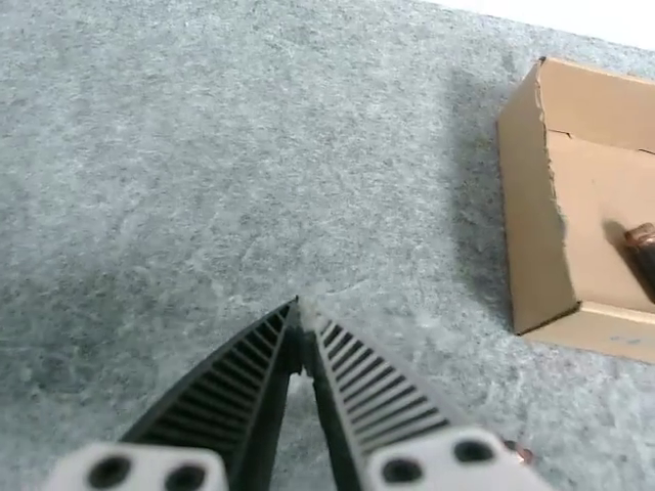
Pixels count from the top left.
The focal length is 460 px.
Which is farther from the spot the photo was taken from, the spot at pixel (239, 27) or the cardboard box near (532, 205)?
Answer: The spot at pixel (239, 27).
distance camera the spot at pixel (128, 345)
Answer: 20.1 cm.
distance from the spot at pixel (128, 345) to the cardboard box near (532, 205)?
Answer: 20.6 cm.
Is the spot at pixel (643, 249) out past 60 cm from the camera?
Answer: No.
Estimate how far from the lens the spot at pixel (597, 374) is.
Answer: 23.4 cm.
